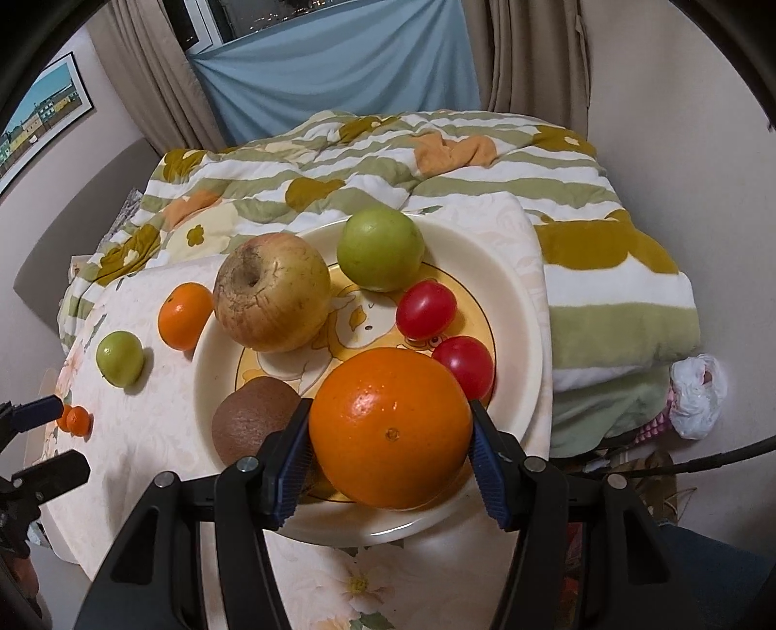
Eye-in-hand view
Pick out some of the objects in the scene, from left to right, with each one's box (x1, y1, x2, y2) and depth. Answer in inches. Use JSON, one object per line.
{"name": "striped floral blanket", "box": [59, 110, 699, 394], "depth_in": 10.5}
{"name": "cream plate", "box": [194, 215, 543, 547], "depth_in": 6.2}
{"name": "brown kiwi", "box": [211, 377, 301, 466], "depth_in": 4.8}
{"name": "red and yellow apple", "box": [213, 233, 331, 352], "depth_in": 5.5}
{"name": "green fruit", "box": [337, 208, 425, 292], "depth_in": 6.3}
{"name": "red cherry tomato", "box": [396, 279, 457, 341], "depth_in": 6.1}
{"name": "red cherry tomato", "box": [432, 336, 495, 400], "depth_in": 5.1}

